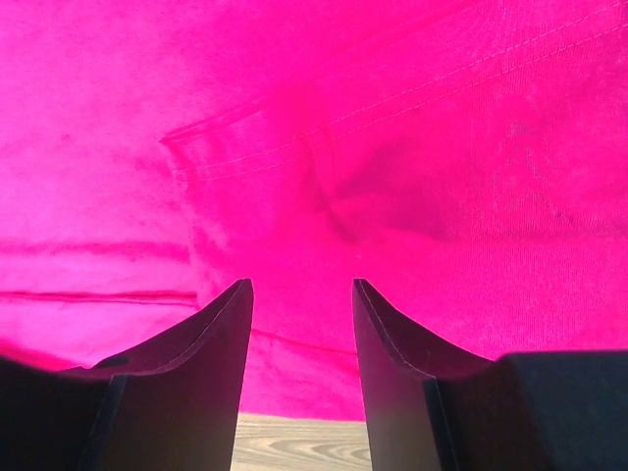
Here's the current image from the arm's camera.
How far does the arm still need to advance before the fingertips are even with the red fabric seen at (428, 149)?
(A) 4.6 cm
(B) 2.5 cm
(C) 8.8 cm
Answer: A
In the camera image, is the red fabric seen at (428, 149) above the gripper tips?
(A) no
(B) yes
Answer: B
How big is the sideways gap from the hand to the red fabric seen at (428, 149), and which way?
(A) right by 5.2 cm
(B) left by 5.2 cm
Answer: A
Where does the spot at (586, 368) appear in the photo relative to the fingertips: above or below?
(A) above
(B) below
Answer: B
